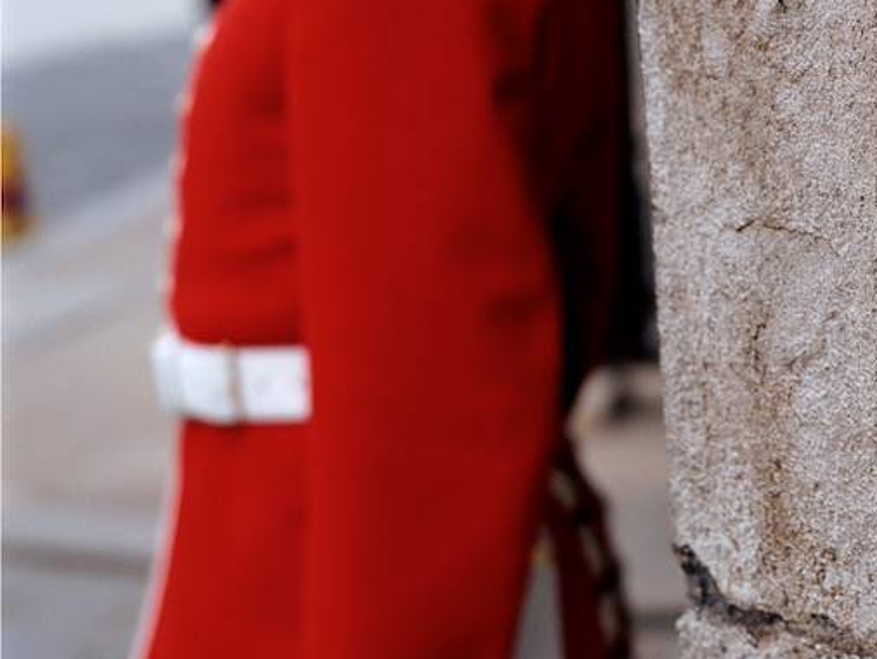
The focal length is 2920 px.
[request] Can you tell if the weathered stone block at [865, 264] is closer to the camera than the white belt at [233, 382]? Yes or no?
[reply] yes
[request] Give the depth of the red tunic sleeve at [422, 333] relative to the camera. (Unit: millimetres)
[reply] 1722 millimetres
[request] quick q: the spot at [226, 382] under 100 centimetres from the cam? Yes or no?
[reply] no
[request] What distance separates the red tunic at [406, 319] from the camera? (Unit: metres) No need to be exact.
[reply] 1.72 metres
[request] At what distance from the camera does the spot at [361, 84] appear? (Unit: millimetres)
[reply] 1738 millimetres
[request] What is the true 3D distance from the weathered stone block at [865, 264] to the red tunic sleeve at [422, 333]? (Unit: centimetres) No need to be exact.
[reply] 32 centimetres
